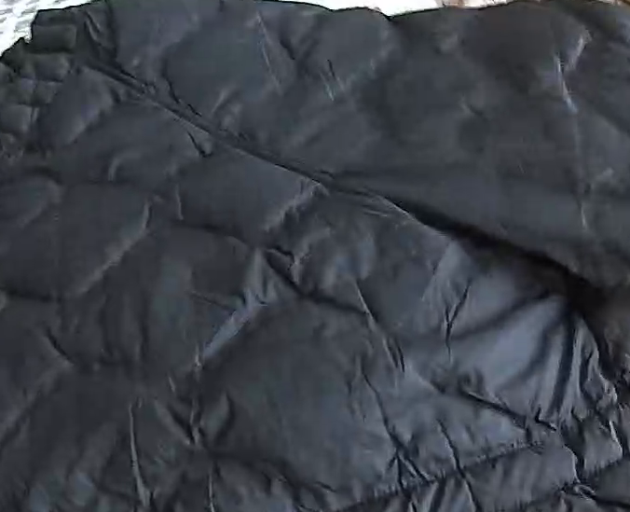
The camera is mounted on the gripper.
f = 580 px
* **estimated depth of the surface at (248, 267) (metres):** 0.26
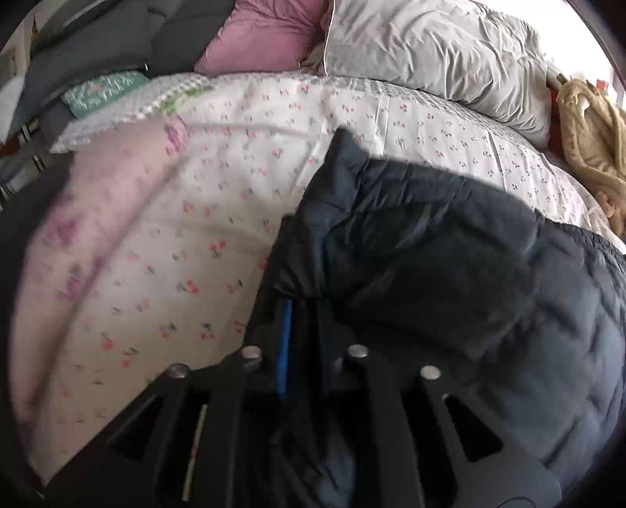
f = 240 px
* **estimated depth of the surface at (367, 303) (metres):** 0.13
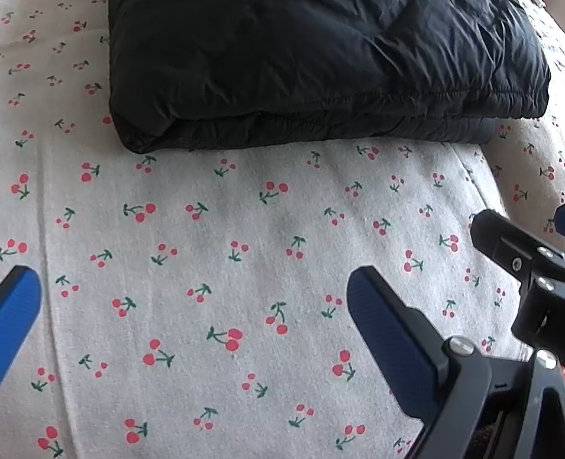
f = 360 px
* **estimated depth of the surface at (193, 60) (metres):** 0.17
